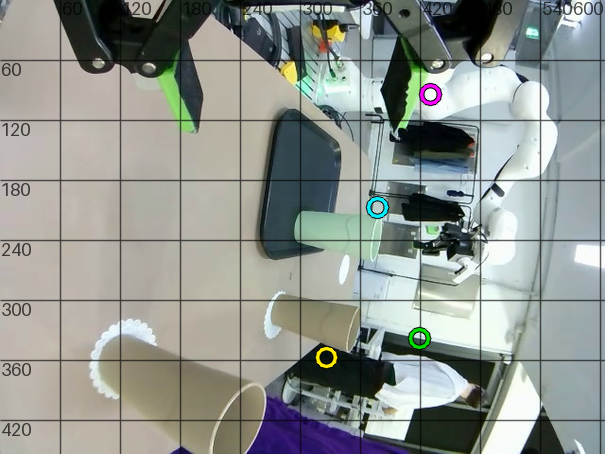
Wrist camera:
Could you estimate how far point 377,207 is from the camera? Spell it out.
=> Four hundred thirty-six centimetres.
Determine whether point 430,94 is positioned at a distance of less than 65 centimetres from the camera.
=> No.
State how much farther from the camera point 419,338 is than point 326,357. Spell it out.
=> One hundred seventy-nine centimetres.
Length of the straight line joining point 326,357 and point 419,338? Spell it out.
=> Two hundred thirty-seven centimetres.
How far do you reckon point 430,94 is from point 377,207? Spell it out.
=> Three hundred fifty-four centimetres.
